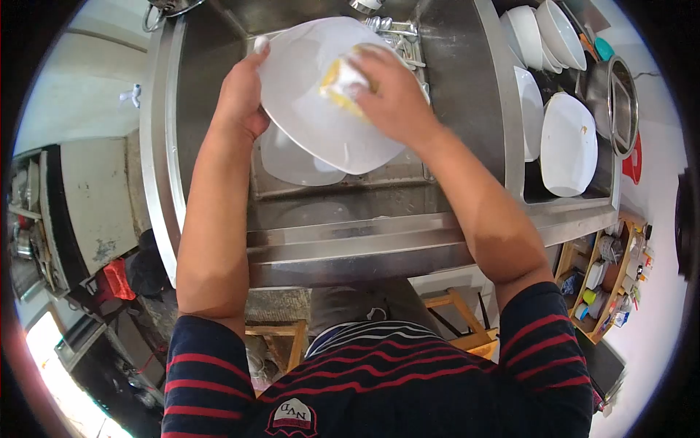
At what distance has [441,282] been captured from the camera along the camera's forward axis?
1.319 m

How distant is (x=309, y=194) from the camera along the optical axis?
1.796 feet

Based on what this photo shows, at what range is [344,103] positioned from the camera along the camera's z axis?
0.262 m

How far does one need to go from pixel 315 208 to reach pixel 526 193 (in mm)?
470

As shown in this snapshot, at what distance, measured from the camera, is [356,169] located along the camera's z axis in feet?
0.821

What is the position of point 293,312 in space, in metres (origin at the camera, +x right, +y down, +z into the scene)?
(-0.405, 0.616, 1.451)

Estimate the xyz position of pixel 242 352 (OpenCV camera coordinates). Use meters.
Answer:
(-0.141, 0.166, 0.231)

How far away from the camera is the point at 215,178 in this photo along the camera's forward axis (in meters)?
0.193

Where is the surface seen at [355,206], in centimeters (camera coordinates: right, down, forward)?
(0.9, -4.3, 56.1)

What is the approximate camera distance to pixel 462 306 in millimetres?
1224

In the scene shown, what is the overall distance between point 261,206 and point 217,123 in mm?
392

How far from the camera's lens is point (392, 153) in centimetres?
27.7

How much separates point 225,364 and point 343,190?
0.459m

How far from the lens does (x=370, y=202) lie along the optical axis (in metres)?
0.565

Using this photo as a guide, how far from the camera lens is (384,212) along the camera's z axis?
574mm
